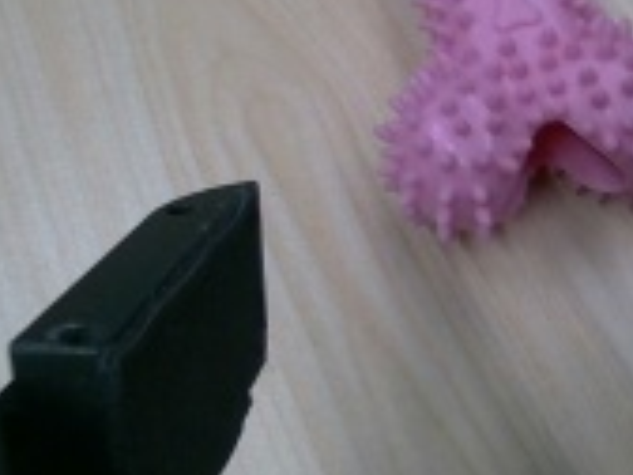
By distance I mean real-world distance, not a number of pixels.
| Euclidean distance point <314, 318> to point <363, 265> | 14 mm. |
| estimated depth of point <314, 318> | 160 mm. |
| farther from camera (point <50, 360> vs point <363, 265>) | Point <363, 265>. |
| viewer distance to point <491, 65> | 138 mm. |
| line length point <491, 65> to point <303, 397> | 69 mm. |
